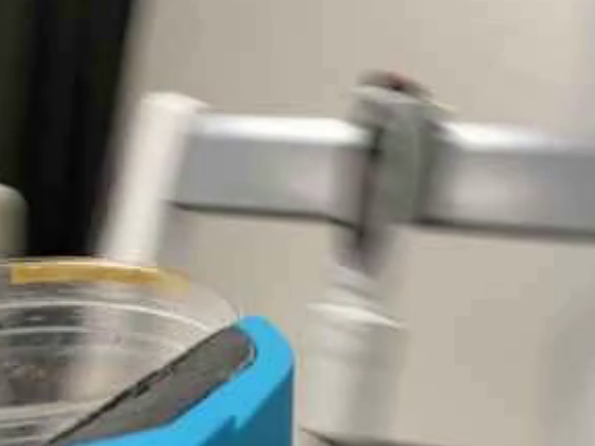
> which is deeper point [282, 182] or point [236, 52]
Point [236, 52].
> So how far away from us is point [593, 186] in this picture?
Approx. 371 mm.
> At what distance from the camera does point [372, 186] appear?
Approx. 397 mm.
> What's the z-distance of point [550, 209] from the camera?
Approx. 375 mm.
